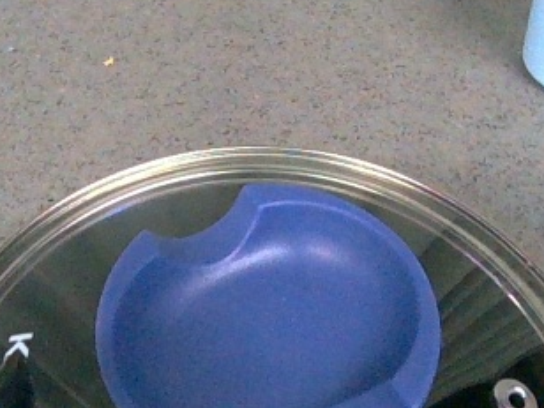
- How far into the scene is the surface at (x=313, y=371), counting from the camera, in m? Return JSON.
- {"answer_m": 0.122}
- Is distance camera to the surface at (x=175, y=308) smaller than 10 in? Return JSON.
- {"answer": true}
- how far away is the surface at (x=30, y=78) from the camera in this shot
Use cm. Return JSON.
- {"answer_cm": 36.7}
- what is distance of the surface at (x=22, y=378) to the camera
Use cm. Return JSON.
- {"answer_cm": 9.6}
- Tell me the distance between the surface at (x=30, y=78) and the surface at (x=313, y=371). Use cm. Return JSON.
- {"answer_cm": 29.4}
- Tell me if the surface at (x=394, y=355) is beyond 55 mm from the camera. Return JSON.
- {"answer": true}
